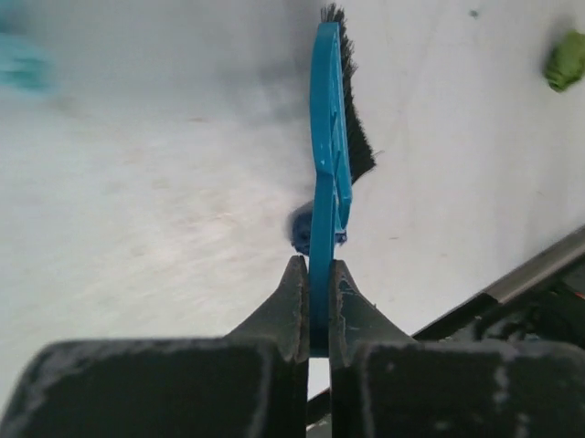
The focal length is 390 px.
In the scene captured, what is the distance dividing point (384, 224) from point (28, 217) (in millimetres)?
207

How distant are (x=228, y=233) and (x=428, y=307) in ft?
0.677

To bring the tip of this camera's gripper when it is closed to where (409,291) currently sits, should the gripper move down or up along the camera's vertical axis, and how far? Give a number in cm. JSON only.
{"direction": "down", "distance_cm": 4.3}

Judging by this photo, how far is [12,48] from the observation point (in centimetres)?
14.6

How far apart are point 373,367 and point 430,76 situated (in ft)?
0.817

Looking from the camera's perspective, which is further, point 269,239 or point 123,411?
point 269,239

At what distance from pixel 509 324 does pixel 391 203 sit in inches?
9.49

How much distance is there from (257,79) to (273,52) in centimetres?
1.6

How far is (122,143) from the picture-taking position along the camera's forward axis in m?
0.190

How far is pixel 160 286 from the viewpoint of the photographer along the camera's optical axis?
228mm

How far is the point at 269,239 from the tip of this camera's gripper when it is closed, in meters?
0.100

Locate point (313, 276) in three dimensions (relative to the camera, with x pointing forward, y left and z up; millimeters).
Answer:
(117, -7, -17)

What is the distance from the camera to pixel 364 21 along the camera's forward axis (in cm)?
21.2

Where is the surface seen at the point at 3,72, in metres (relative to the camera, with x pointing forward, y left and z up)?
(0.151, 0.104, 0.053)

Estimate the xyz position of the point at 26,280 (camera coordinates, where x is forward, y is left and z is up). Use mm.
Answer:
(198, 126, -30)

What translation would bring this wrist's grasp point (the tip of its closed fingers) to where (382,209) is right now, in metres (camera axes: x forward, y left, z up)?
(0.124, -0.051, 0.025)

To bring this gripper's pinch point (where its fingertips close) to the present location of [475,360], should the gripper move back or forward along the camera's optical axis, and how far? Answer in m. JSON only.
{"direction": "back", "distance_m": 0.117}

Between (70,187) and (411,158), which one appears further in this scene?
(411,158)

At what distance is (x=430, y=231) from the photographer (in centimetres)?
30.4

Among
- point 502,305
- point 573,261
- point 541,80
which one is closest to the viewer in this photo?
point 541,80

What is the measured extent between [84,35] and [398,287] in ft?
0.861

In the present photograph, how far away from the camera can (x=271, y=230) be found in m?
0.243

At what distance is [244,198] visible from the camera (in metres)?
0.227

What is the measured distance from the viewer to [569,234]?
1.306 feet

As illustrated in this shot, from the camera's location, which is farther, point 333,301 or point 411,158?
point 411,158

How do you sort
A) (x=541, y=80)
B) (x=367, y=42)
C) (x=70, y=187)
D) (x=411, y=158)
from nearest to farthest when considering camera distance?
(x=70, y=187), (x=367, y=42), (x=411, y=158), (x=541, y=80)

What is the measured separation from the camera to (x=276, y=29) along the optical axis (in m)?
0.197
